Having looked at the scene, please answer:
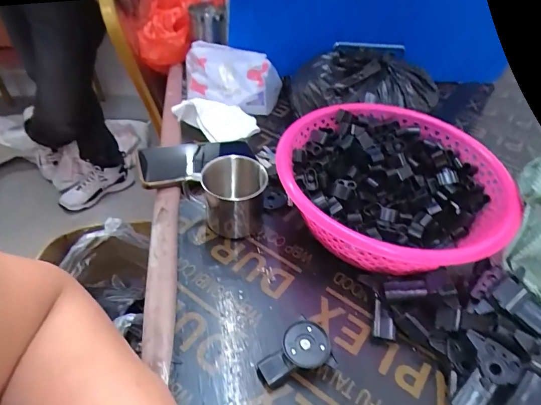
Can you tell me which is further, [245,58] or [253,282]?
[245,58]

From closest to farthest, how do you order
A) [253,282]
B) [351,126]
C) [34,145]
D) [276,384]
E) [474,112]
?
[276,384], [253,282], [351,126], [474,112], [34,145]

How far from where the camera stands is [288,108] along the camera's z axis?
26.02 inches

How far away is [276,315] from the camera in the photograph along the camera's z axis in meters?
0.379

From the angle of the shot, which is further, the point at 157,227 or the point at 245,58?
the point at 245,58

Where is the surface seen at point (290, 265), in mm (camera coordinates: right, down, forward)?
(23, 72, 427)

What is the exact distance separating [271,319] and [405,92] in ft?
1.339

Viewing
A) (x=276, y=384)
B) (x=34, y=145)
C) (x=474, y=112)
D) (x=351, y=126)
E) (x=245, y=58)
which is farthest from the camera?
(x=34, y=145)

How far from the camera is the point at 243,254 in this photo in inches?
17.14

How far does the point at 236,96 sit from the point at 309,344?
0.423m

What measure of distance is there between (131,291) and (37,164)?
3.383 feet

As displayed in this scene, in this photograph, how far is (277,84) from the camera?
0.645m

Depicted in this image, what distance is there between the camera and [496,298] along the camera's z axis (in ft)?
1.077

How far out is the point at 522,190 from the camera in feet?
1.253

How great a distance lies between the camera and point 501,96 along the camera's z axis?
76.6 centimetres

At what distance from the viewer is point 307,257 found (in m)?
0.437

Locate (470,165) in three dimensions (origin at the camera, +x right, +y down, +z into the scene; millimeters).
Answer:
(246, -45, 457)

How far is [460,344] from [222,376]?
0.224 metres

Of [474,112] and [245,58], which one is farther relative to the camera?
[474,112]

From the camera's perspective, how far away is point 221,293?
1.302 feet

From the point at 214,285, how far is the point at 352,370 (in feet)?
0.530

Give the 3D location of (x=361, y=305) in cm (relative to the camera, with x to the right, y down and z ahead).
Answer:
(9.8, 11.1, 40.0)

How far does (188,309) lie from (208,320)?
0.080ft
